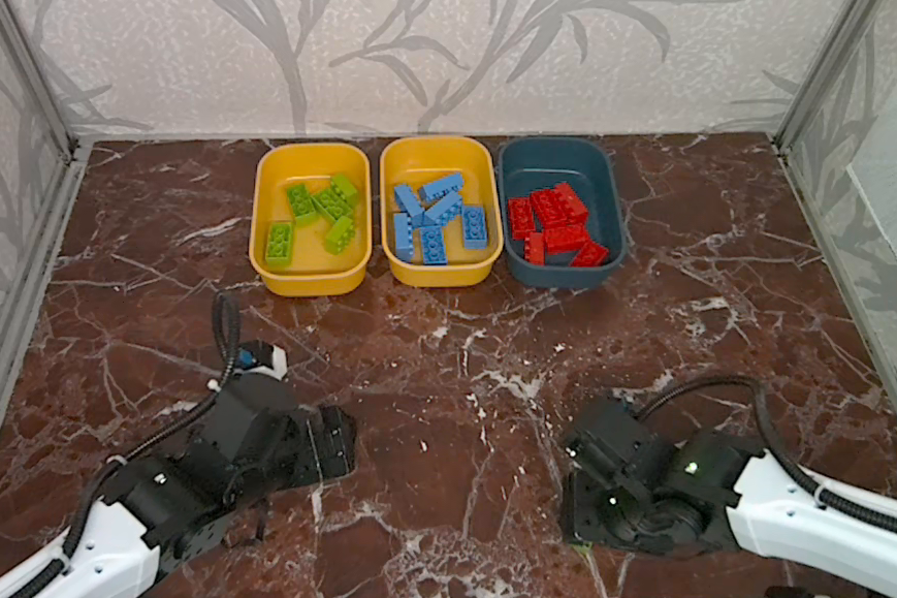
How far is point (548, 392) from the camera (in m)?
0.957
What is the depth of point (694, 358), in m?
0.987
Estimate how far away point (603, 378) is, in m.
0.968
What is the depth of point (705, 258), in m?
1.084
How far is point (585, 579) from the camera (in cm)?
81.8
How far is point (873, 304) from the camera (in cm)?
107.5
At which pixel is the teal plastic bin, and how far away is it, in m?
(598, 186), 1.137 m
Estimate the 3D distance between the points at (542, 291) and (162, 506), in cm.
61.7
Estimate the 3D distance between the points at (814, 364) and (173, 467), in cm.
80.8
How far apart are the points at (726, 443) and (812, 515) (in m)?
0.085
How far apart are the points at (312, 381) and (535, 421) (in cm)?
28.2
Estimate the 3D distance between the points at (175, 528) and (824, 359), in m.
0.833
